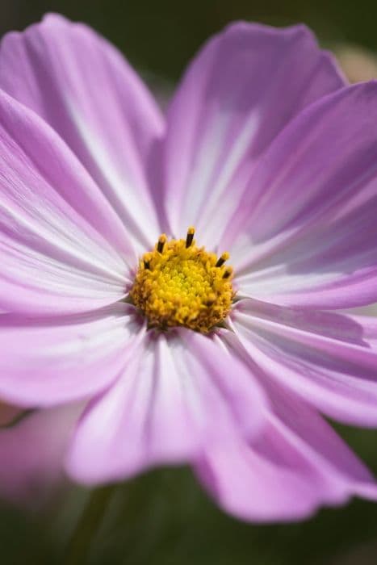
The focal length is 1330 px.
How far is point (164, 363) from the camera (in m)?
0.16
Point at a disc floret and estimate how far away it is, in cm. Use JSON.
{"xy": [183, 285], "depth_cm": 17.9}
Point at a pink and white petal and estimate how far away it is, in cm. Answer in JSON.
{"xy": [235, 116], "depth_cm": 19.2}
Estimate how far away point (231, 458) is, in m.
0.15
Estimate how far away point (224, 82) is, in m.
0.19
